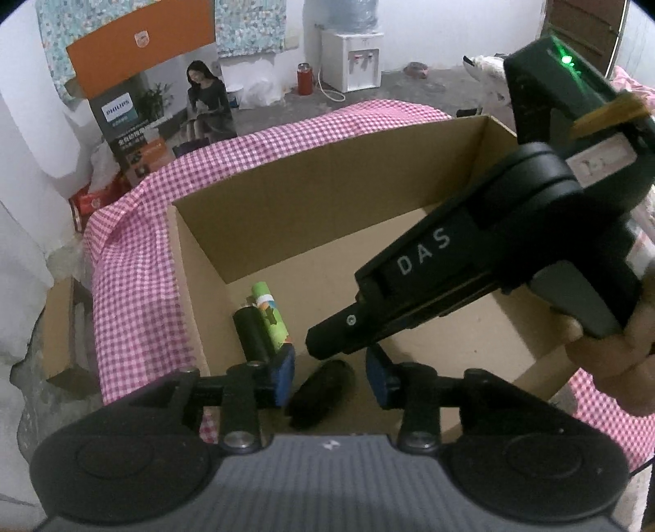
In camera coordinates, the spot at (x=188, y=242) has a depth of 200 mm.
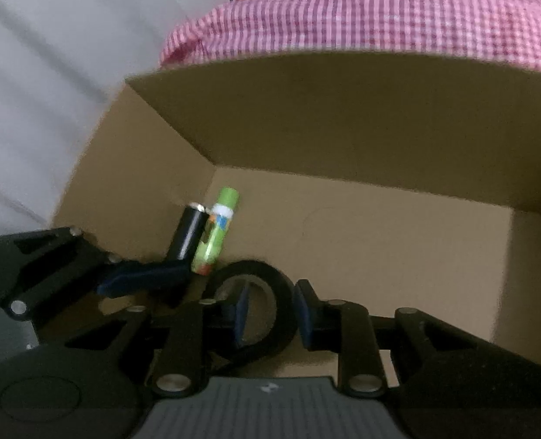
In camera coordinates, the spot at (x=113, y=15) has a depth of 928 mm.
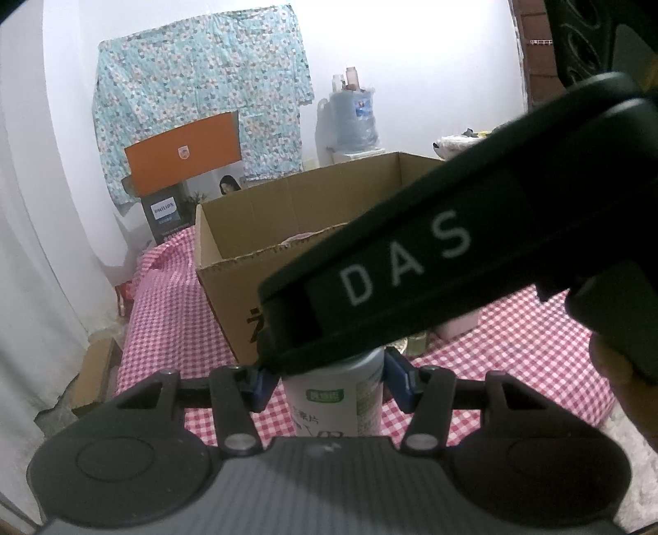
In camera coordinates, the spot at (x=96, y=114) has a depth of 1206 mm.
